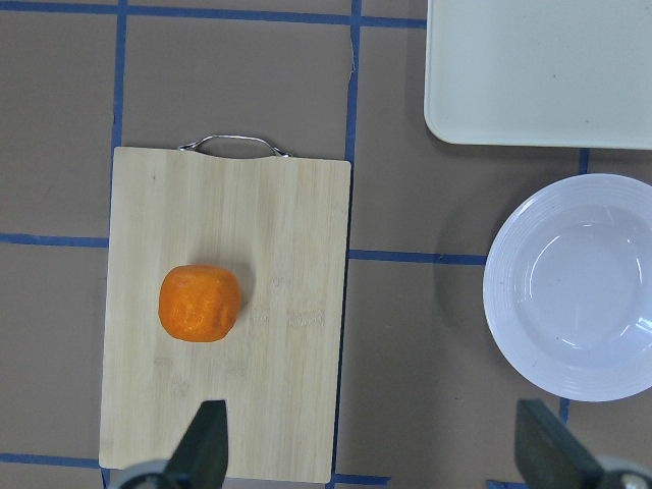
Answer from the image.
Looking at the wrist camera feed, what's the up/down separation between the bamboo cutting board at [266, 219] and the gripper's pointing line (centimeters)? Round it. up by 5
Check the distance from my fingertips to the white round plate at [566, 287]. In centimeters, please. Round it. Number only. 40
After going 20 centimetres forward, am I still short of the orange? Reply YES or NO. YES.
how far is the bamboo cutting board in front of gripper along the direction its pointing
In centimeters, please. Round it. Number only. 33
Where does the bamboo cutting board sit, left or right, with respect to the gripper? left
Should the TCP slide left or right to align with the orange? left
